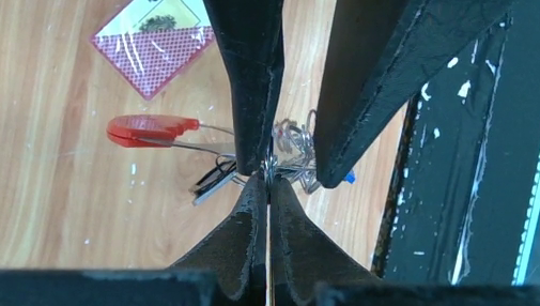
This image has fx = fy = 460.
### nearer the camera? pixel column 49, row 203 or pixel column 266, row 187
pixel column 266, row 187

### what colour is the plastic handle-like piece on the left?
red

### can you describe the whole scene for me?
a dark gripper reaches over a light wood-grain surface, where there's a tangle of metal bits with a brightly coloured handle-like piece attached. a flat diamond-angled item with a checked pattern lies near the top. a dark, scuffed surface with pale flecks runs down the right side.

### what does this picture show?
it's a close view from a gripper hovering over a small jumble of metal items on a wooden-looking surface.

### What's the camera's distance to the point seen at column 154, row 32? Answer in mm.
344

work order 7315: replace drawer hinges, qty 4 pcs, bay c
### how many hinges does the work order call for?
4 pcs

